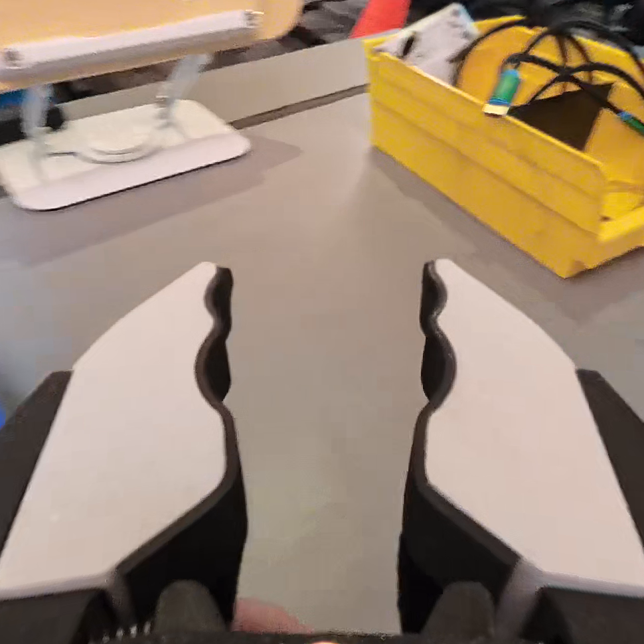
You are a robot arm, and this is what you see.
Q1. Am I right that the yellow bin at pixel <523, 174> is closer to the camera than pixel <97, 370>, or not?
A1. No.

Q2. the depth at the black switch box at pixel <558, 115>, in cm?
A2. Roughly 49.2 centimeters from the viewpoint.

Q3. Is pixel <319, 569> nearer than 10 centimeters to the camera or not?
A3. No.

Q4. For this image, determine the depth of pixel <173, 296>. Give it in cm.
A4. Looks like 11.1 centimeters.

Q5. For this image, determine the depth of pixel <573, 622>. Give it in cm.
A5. Estimated at 5.7 centimeters.

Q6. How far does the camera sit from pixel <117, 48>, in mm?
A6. Roughly 389 millimeters from the viewpoint.

